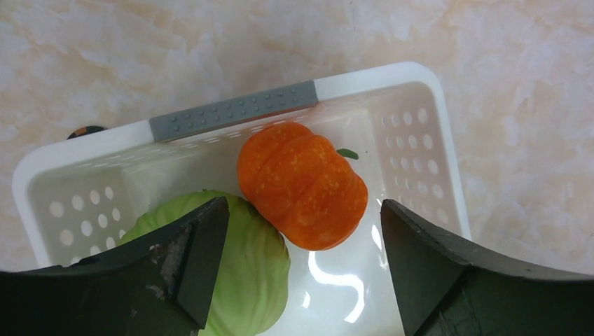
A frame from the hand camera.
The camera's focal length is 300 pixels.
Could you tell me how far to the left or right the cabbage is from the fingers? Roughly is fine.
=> Left 26 millimeters.
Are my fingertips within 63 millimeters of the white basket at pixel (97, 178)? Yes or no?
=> No.
